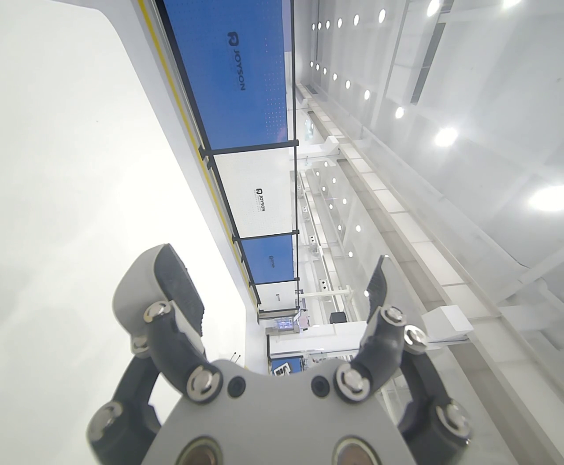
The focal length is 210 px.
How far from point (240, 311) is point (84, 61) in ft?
2.805

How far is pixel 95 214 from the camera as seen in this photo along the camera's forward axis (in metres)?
0.233

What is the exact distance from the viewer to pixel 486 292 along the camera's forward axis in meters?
2.555

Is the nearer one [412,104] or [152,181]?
[152,181]

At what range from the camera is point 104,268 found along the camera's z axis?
0.240 meters

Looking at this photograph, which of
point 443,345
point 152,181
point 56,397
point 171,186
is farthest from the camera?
point 443,345

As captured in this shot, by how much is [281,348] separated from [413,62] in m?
5.694

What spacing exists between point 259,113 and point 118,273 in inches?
79.13

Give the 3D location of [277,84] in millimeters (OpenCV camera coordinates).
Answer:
(15, -1374, 1711)

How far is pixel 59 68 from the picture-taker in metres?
0.193

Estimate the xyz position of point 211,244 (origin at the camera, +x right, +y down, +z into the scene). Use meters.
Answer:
(-0.199, 0.002, 0.627)

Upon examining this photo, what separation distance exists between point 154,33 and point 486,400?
5128mm

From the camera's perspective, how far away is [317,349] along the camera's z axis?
12.653 feet

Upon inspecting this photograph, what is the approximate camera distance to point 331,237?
622.9 cm

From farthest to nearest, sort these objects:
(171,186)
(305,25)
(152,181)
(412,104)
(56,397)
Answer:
(305,25) > (412,104) > (171,186) > (152,181) > (56,397)

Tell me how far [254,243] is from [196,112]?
1521 millimetres

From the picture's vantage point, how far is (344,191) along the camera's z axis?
5532 mm

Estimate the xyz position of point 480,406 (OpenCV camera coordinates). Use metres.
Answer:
(2.617, 2.071, 2.366)

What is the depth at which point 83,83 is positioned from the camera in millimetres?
224

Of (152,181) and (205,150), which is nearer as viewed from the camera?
(152,181)

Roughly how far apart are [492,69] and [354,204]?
321.1cm

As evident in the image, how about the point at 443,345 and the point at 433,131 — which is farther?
the point at 433,131

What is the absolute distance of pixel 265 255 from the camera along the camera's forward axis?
9.201ft
